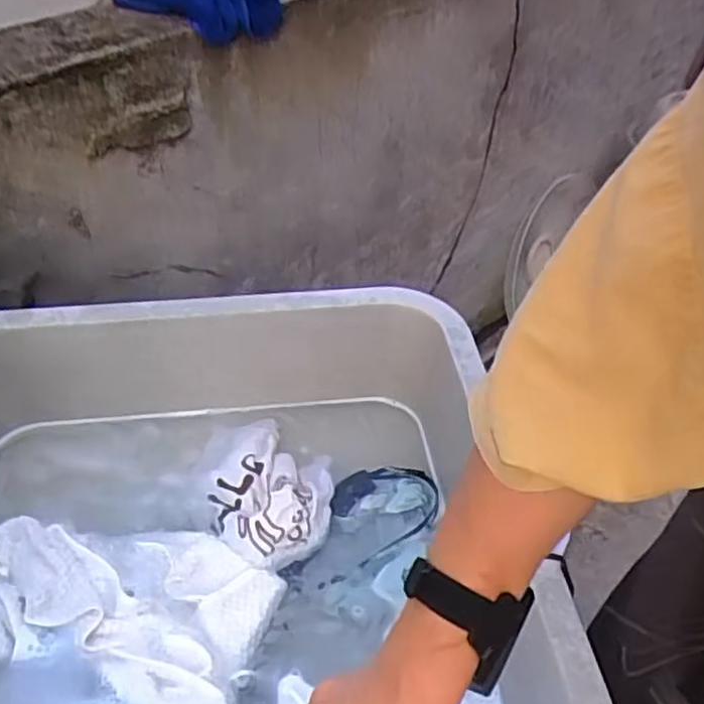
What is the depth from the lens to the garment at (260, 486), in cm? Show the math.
Edge pixels: (269, 419), (269, 570)
Real size across the view ≈ 16.3 cm
Size in the image = 570 - 419 = 151 px
Focal length ≈ 710 px
Depth = focal length * real size / size in the image = 710 * 16.3 / 151 = 76.6 cm
